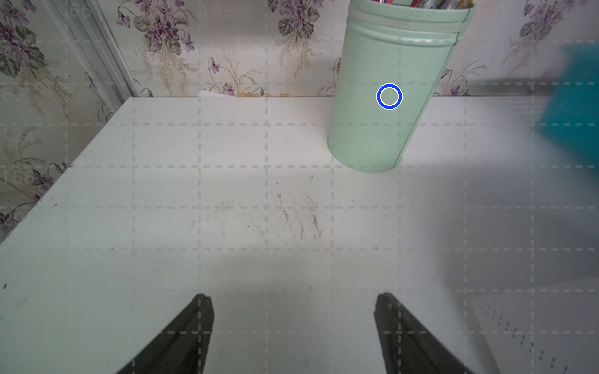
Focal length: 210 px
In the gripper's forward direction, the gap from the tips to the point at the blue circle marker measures 15.2 cm.
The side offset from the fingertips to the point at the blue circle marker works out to 8.9 cm right.
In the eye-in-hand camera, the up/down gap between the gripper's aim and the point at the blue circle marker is 6.7 cm up.
